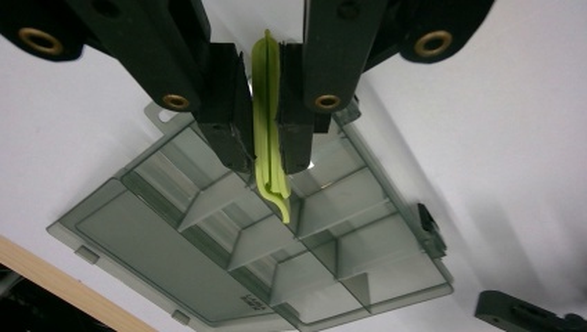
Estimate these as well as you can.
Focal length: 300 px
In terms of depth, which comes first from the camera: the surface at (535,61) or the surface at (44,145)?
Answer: the surface at (535,61)
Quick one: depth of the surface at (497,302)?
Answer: 19.0 centimetres
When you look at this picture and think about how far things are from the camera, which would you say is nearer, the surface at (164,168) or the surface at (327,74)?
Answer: the surface at (327,74)
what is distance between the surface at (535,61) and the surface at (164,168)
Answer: 24.3 centimetres
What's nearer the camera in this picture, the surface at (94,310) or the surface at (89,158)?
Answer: the surface at (89,158)
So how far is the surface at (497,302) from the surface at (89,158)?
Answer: 30.3 centimetres
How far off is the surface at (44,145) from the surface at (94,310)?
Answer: 27.8 centimetres
